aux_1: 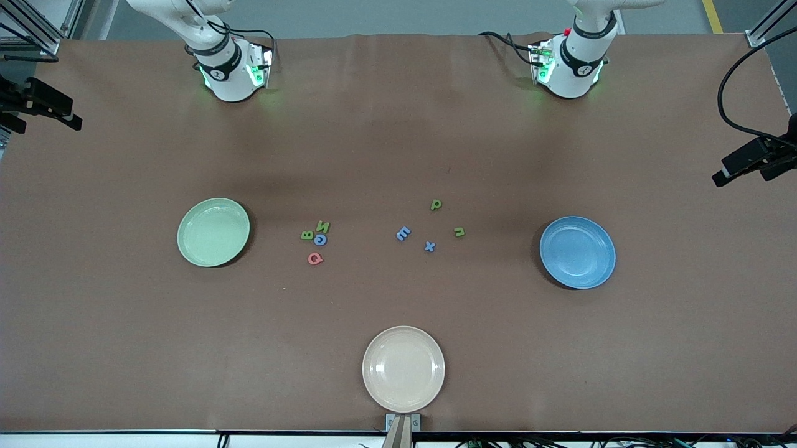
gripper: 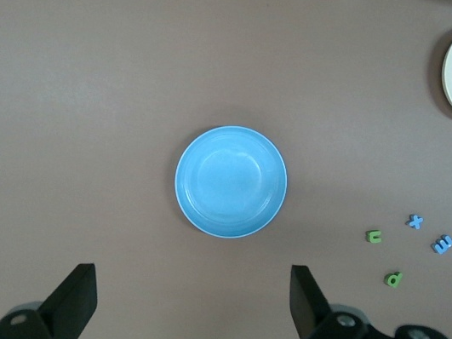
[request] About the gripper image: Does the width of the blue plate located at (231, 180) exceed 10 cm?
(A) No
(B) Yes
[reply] (B) Yes
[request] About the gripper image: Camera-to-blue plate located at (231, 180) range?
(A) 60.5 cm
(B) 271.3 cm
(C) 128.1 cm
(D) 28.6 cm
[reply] (A) 60.5 cm
